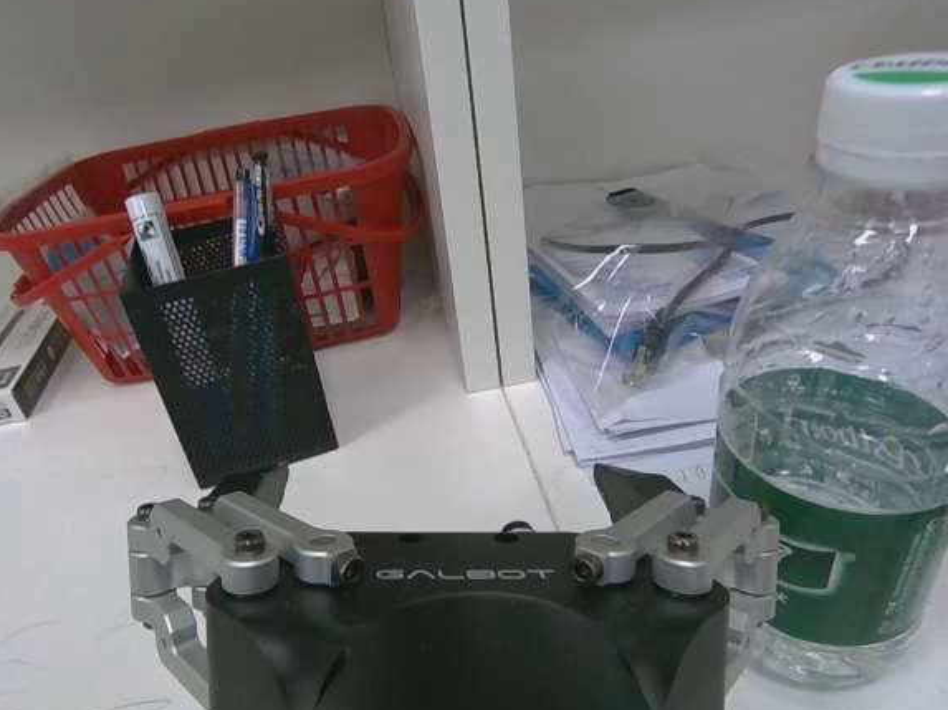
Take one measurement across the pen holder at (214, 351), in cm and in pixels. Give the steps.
Real size ≈ 7.0 cm
Opposite edges: (151, 370), (305, 326)
Size in pixels = sqrt((305 - 151)^2 + (370 - 326)^2) = 160 px
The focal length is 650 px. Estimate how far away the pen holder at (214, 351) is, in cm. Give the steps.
Distance from the camera = focal length * real size / size in pixels = 650 * 7.0 / 160 = 28.4 cm
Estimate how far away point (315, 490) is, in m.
0.307
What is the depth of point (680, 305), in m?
0.336
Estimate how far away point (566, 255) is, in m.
0.364
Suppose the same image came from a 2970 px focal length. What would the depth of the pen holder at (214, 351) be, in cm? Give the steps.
Distance from the camera = focal length * real size / size in pixels = 2970 * 7.0 / 160 = 129.9 cm
